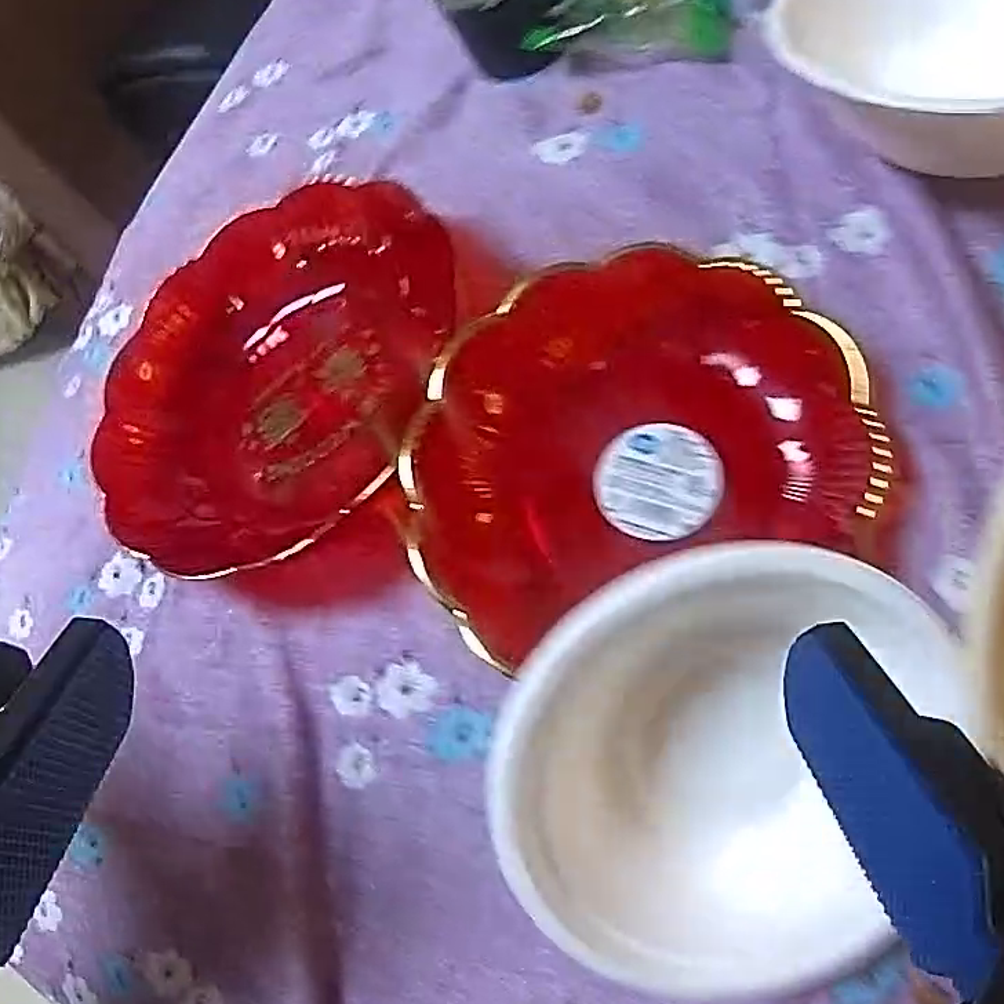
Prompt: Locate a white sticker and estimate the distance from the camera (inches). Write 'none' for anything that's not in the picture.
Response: (650, 457), 12.2 inches

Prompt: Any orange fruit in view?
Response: No

